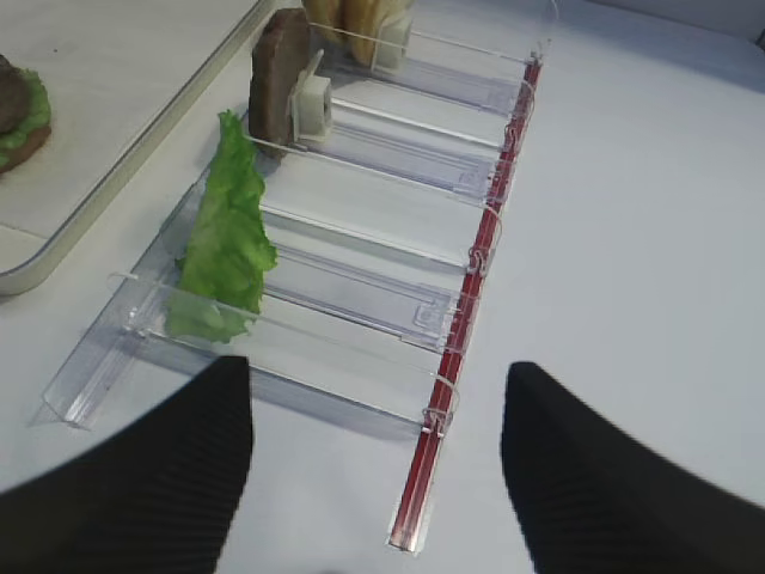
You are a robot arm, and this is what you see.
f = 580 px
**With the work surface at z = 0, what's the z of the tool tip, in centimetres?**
17.3 centimetres.

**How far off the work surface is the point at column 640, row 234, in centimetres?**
0.0 centimetres.

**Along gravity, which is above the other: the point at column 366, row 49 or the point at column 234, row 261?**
The point at column 234, row 261.

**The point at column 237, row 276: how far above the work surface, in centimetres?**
5.6 centimetres.

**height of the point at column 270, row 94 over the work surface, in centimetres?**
7.2 centimetres.

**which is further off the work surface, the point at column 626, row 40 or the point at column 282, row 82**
The point at column 282, row 82.

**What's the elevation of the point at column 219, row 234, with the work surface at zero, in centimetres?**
6.6 centimetres.

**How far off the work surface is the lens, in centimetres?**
28.6 centimetres.

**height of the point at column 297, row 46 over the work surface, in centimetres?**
8.1 centimetres.

